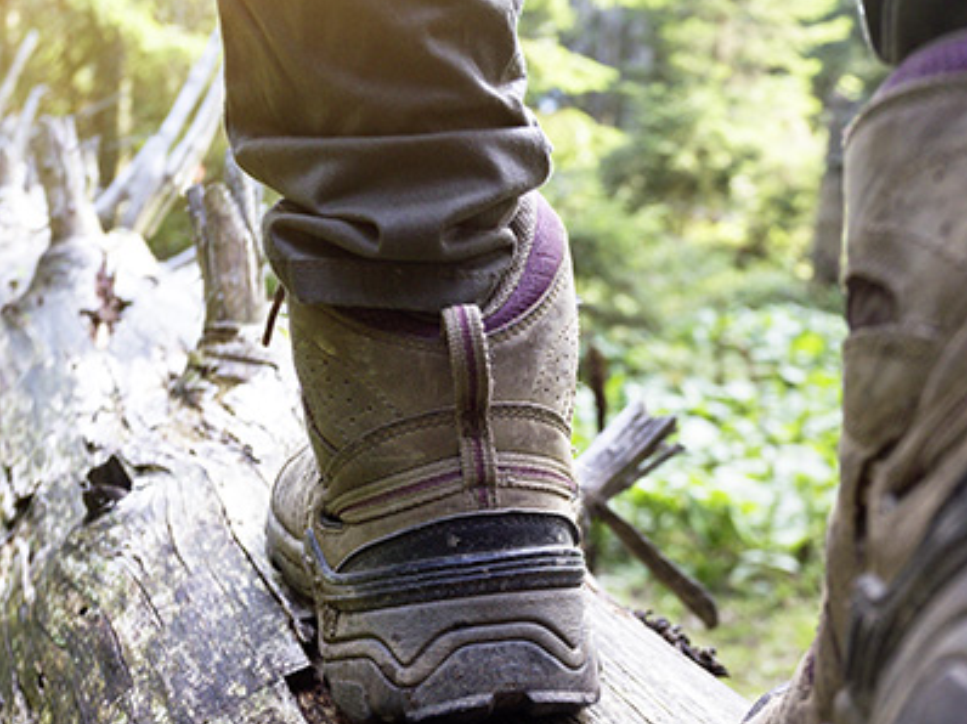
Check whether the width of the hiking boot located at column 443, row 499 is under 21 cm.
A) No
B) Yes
B)
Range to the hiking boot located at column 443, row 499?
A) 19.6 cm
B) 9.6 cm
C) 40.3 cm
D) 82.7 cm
C)
